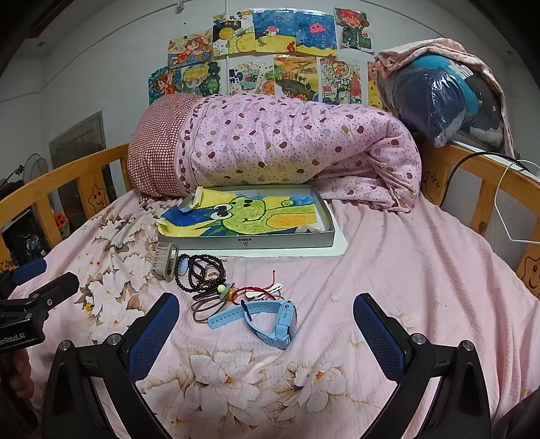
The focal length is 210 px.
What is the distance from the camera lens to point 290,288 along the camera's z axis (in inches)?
11.36

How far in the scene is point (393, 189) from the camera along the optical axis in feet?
1.48

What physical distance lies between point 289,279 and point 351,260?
0.11 m

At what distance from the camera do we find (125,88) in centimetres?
90.7

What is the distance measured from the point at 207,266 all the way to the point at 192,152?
1.122 ft

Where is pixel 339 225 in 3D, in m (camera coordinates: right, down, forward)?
(0.162, -0.021, 0.440)

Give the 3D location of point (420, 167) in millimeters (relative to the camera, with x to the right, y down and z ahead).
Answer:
(409, -180, 415)

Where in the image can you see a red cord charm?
(260,290)

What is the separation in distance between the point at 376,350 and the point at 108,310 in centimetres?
34.9

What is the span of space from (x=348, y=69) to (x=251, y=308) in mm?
1370

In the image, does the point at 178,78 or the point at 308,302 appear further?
the point at 178,78

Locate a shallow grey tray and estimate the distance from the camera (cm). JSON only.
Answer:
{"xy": [250, 242], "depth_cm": 37.1}

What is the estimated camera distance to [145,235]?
0.42 meters

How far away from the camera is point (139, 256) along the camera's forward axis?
0.36 m

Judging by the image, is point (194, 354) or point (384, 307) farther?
point (384, 307)

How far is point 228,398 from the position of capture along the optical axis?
15.4 centimetres

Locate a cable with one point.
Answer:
[476, 154]

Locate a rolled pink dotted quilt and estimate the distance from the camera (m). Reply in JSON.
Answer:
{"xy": [287, 145], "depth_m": 0.460}

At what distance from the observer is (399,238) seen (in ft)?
1.14

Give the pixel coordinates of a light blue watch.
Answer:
(270, 321)

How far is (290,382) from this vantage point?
0.17 meters

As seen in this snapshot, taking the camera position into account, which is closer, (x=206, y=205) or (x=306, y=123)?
(x=306, y=123)
